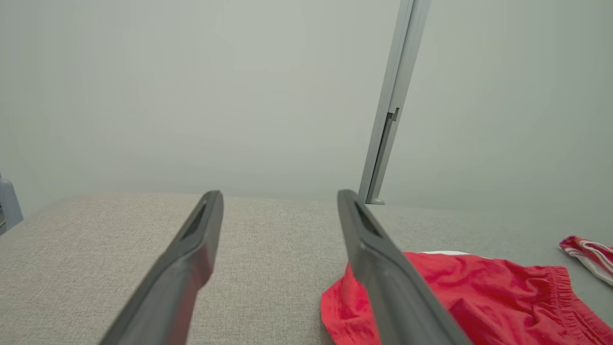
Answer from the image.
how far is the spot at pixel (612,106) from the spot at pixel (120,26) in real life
51.0in
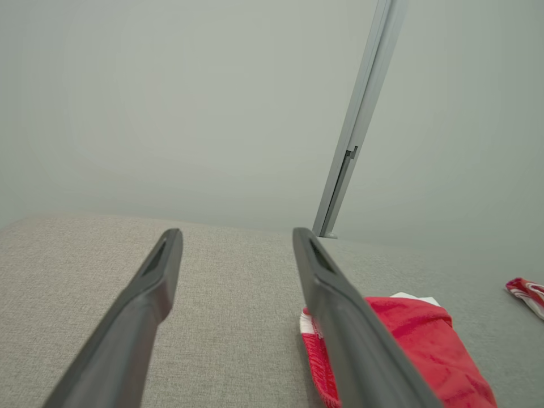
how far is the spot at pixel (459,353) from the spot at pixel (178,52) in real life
27.5in
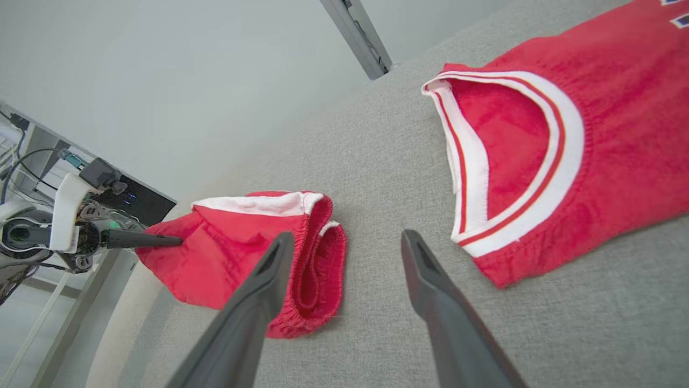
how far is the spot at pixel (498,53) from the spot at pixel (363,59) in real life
17.6in
